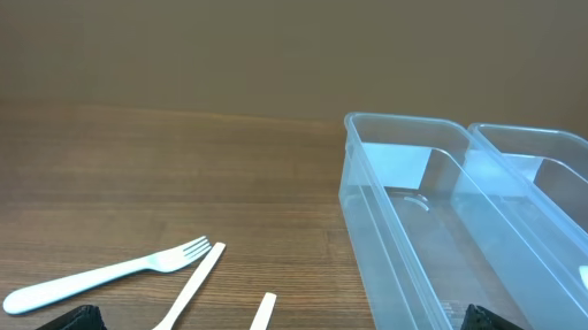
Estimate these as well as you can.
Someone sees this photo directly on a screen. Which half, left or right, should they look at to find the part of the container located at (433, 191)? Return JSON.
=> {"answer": "right"}
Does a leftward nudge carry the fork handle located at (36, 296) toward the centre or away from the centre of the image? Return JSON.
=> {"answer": "away from the centre"}
